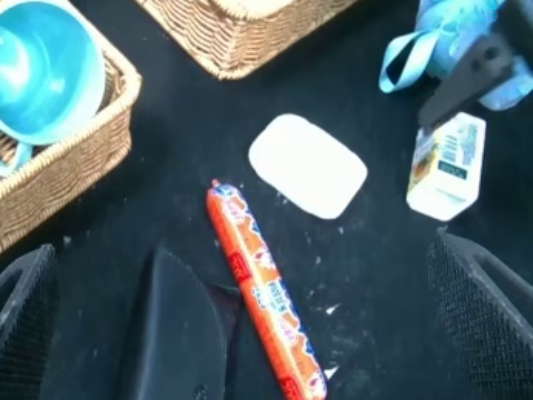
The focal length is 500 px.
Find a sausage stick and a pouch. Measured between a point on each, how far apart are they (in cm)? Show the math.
Sausage stick: at (265, 297), depth: about 32.5 cm
Pouch: at (174, 397), depth: about 28.1 cm
Gap across the image: about 7.8 cm
Depth gap = 32.5 - 28.1 = 4.4 cm
Straight-line distance = sqrt(gap across the image^2 + depth gap^2) = sqrt(7.8^2 + 4.4^2) = 9.0 cm
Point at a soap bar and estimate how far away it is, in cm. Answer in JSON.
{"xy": [308, 163], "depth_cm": 38.9}
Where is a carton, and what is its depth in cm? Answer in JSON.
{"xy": [447, 168], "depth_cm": 37.4}
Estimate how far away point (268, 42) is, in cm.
41.4
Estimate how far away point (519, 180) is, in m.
0.44
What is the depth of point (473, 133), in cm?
39.4
